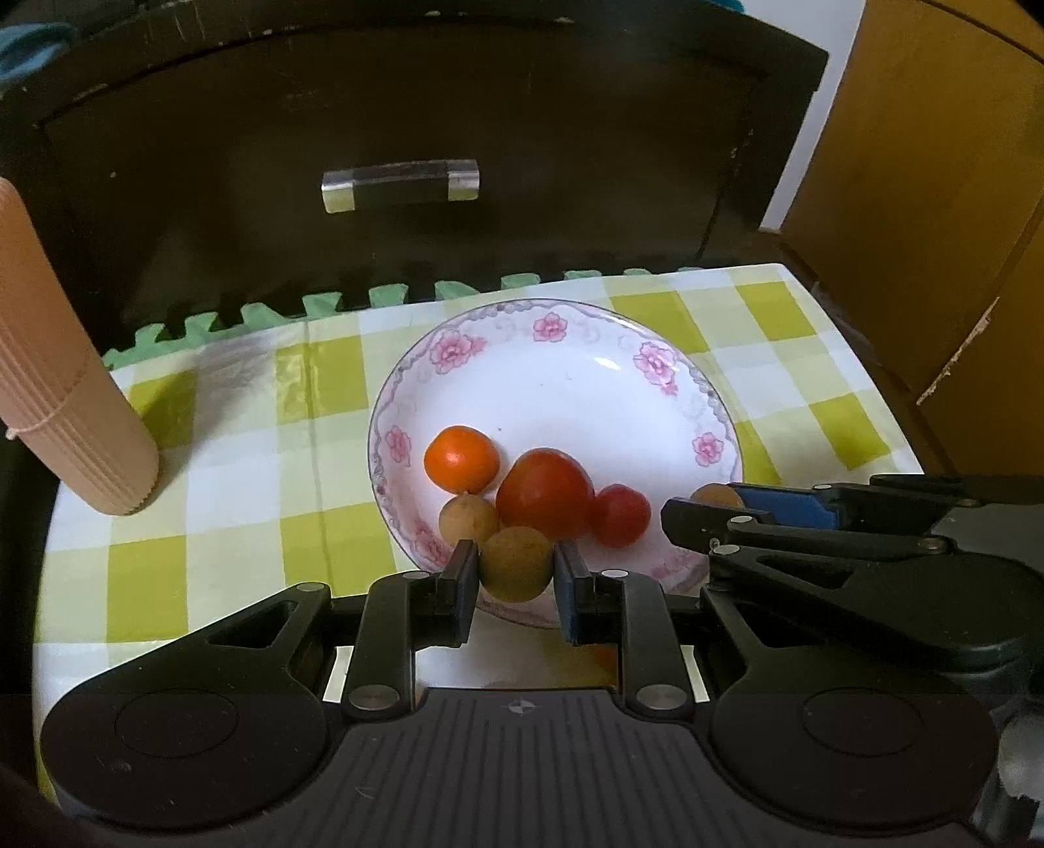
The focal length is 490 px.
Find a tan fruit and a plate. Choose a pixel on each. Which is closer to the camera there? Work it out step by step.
Tan fruit: pixel (514, 563), depth ≈ 14.5 cm
Plate: pixel (659, 366), depth ≈ 27.2 cm
Depths: 14.5 < 27.2
Closer: tan fruit
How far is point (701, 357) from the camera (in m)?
0.311
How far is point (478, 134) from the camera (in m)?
0.242
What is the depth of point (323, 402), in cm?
26.3
